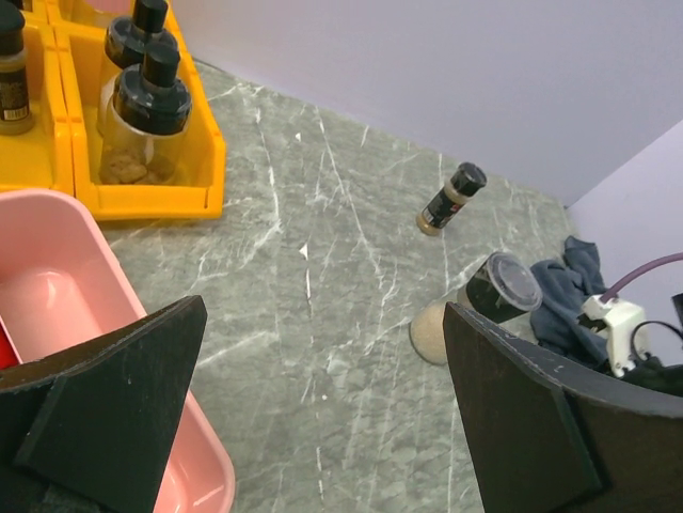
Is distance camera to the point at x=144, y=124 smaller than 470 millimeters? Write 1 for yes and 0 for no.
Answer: 1
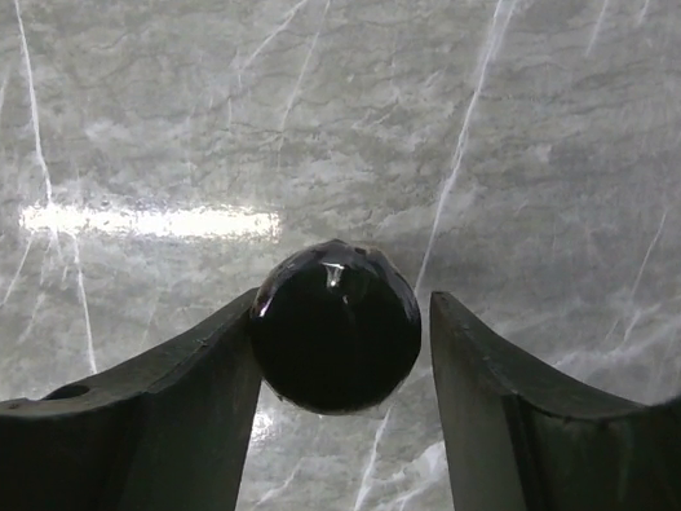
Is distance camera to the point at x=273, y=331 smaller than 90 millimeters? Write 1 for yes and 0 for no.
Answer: 0
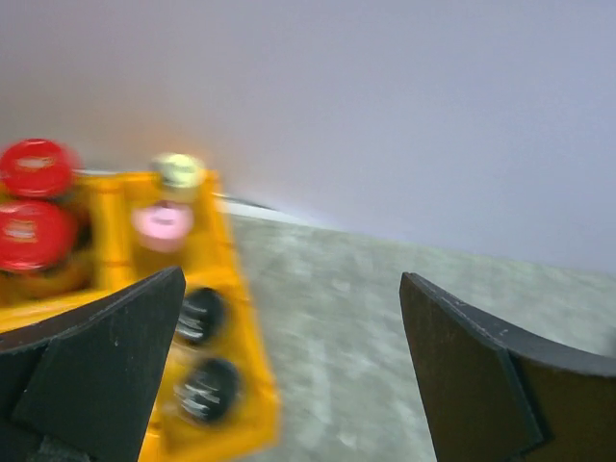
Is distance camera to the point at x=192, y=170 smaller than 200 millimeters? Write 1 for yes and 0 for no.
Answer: 0
